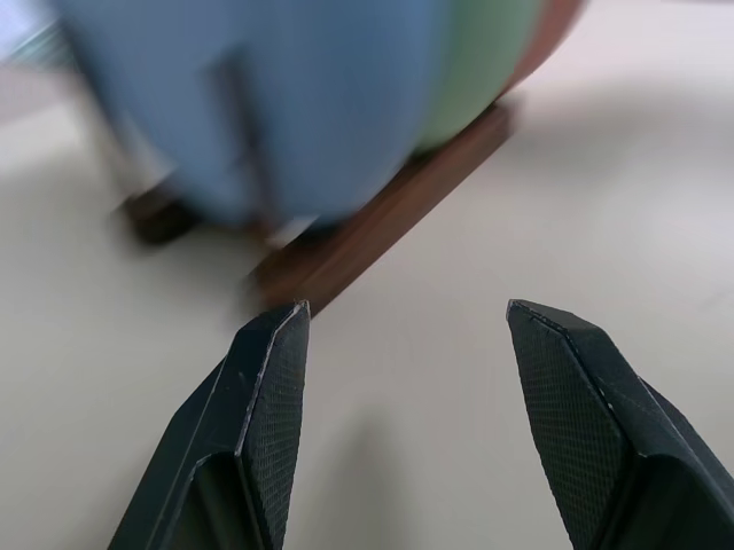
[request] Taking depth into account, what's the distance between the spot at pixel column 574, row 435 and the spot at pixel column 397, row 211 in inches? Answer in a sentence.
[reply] The distance of the spot at pixel column 574, row 435 from the spot at pixel column 397, row 211 is about 6 in.
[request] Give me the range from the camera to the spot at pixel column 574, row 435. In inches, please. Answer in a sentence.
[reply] The spot at pixel column 574, row 435 is at a depth of 3 in.
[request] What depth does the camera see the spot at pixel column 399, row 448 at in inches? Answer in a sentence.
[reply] The spot at pixel column 399, row 448 has a depth from the camera of 5 in.
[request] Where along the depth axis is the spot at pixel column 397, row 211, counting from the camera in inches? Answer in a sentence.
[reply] The depth at the spot at pixel column 397, row 211 is 8 in.
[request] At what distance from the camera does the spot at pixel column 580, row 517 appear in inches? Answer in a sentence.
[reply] From the lens, the spot at pixel column 580, row 517 is about 3 in away.
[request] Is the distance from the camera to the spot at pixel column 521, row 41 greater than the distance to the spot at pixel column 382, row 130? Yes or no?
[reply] Yes.
